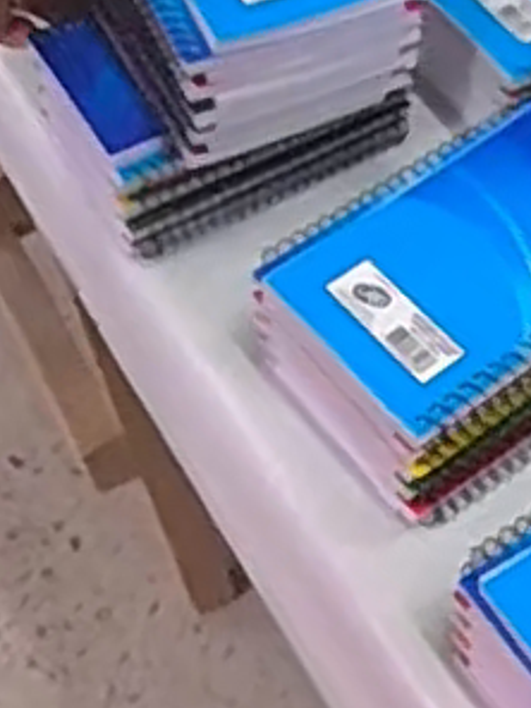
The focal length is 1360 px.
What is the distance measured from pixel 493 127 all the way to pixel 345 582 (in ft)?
0.574

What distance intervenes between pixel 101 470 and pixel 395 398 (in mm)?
774

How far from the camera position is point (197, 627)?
49.99 inches

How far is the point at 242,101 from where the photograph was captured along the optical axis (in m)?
0.476

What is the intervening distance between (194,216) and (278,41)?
104 millimetres

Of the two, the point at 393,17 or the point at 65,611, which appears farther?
the point at 65,611

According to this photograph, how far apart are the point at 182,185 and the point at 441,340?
133mm

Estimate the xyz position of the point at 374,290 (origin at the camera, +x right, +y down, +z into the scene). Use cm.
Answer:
(3.7, -2.2, 46.0)

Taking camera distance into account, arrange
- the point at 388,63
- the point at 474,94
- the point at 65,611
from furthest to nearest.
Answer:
1. the point at 65,611
2. the point at 474,94
3. the point at 388,63

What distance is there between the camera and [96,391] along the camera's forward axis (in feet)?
3.907

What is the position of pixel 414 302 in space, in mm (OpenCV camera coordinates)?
(51, -18, 458)

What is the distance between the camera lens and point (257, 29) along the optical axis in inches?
17.90

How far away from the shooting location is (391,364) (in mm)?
447

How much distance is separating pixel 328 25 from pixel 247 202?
10.9 centimetres

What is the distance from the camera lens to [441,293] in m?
0.459

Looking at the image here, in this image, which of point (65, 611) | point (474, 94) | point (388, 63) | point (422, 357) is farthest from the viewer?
point (65, 611)

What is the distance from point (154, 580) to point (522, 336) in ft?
2.907

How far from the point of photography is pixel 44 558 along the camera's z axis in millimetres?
1298

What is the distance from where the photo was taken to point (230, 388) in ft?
1.715

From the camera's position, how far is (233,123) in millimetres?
483

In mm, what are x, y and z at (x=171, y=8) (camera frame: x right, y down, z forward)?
(-32, -118, 459)

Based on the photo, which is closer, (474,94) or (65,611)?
(474,94)
